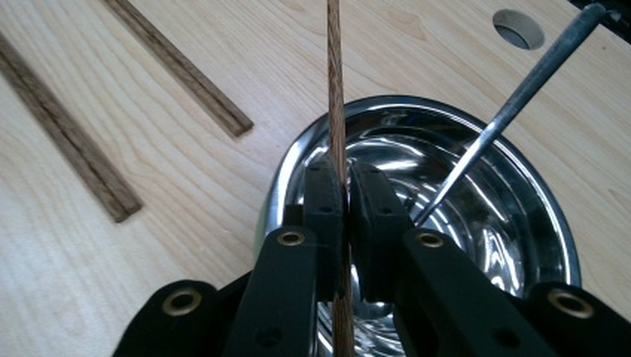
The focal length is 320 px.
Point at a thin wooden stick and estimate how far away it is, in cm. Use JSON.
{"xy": [110, 189], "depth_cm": 16.6}
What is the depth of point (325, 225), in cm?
7.9
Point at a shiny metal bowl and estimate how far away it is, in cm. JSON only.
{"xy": [411, 133], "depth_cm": 16.9}
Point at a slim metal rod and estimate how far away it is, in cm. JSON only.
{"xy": [585, 21], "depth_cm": 14.5}
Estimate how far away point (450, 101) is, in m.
0.237
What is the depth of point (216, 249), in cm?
16.8
